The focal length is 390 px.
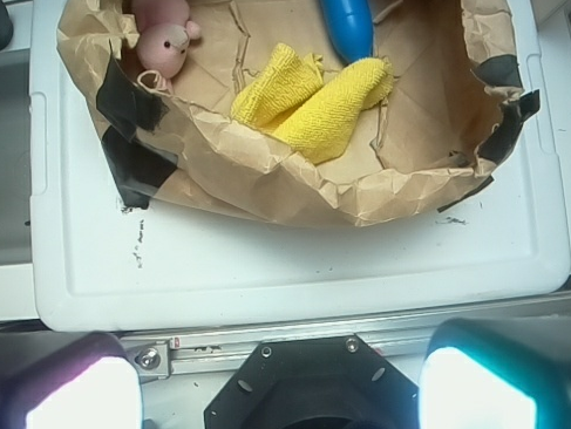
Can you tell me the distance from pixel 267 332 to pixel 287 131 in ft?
0.47

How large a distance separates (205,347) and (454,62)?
0.927 feet

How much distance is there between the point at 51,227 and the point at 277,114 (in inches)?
7.53

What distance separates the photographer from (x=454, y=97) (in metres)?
0.29

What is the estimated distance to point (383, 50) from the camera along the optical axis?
305mm

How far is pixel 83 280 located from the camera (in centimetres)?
28.1

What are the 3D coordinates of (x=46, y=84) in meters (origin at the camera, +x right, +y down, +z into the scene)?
(-0.190, -0.103, 0.291)

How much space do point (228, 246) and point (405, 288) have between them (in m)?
0.14

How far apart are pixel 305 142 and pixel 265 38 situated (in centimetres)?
10.4

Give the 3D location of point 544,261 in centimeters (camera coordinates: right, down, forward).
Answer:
(19.9, 3.6, 29.4)

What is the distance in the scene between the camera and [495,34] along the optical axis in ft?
0.67

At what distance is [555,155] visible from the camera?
0.30 metres

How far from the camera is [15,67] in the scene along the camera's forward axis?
11.92 inches

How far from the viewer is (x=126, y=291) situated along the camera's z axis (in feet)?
0.92

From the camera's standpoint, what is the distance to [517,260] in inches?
11.57

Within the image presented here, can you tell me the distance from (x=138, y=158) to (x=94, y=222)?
0.09 metres

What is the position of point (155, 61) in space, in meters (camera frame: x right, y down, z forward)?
(-0.093, -0.109, 0.270)

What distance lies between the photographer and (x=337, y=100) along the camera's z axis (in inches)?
10.38
